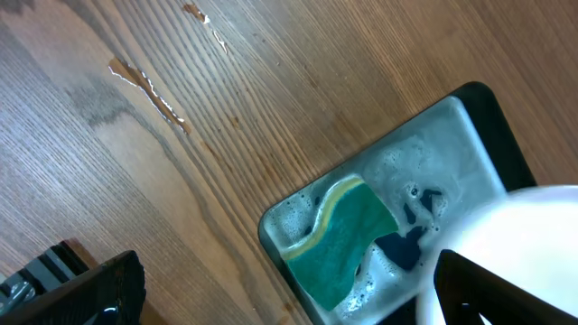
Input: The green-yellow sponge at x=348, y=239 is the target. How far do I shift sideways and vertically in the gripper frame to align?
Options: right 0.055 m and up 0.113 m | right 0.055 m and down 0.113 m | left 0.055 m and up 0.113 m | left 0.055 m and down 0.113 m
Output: right 0.055 m and down 0.113 m
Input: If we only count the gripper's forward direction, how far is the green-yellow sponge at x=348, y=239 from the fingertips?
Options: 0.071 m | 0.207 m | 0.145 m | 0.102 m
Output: 0.145 m
